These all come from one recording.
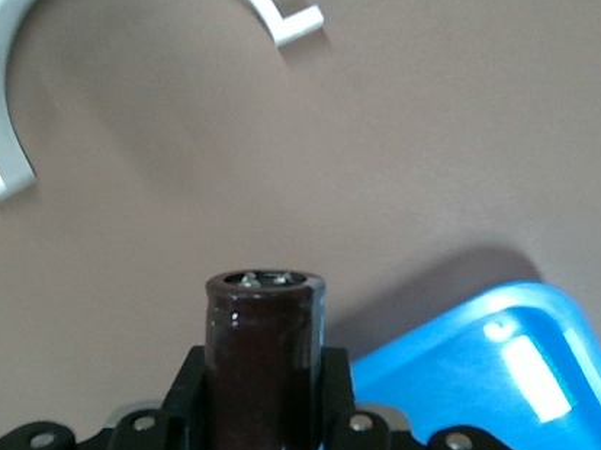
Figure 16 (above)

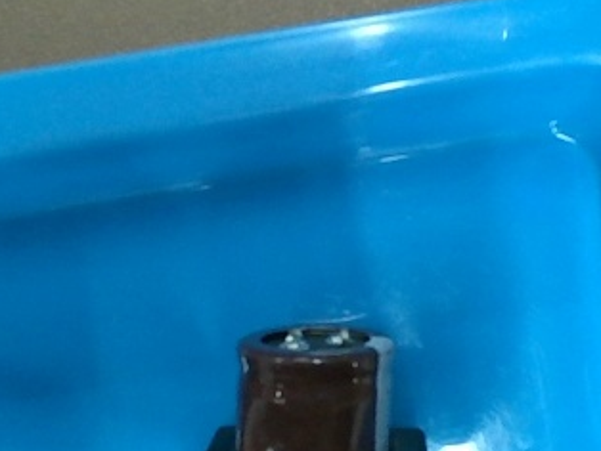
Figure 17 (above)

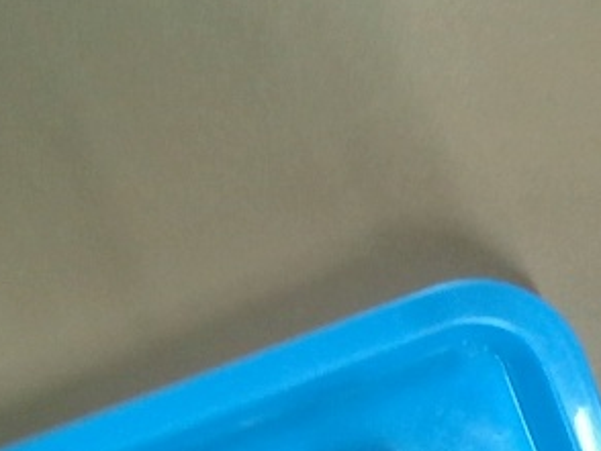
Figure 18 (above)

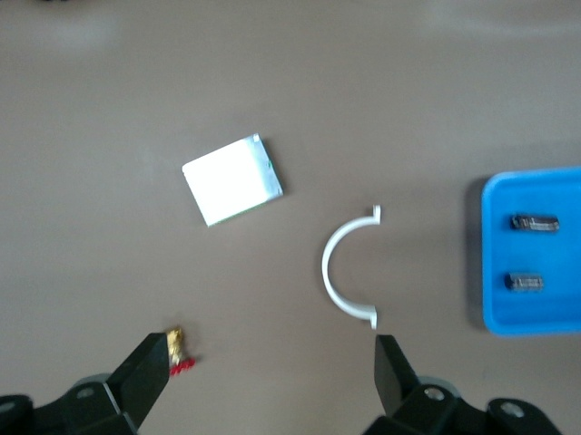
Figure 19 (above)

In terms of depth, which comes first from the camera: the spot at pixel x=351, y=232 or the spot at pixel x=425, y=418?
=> spot at pixel x=425, y=418
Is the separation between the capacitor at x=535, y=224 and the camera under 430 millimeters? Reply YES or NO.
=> NO
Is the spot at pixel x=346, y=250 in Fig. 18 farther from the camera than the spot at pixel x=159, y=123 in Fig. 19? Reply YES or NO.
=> NO
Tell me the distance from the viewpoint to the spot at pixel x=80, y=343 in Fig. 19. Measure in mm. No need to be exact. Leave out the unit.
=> 625
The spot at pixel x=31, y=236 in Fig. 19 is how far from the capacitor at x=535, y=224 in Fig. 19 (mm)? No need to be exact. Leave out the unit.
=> 836
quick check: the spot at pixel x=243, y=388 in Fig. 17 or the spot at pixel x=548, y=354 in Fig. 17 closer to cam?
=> spot at pixel x=243, y=388 in Fig. 17
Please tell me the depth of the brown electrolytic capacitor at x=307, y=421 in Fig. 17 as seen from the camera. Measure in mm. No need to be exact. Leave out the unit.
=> 128
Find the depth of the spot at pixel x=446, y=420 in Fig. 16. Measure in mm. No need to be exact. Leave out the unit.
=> 336
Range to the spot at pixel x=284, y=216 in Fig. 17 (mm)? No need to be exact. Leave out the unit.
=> 155
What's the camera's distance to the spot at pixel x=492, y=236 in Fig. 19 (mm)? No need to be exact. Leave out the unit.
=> 579
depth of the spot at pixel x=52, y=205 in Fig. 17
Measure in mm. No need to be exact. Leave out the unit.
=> 155
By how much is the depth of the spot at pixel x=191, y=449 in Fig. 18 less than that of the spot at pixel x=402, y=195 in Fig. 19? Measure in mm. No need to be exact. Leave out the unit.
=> 297
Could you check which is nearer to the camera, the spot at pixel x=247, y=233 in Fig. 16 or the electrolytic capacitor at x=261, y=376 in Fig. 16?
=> electrolytic capacitor at x=261, y=376 in Fig. 16
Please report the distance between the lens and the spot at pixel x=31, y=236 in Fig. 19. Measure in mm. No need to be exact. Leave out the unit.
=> 603
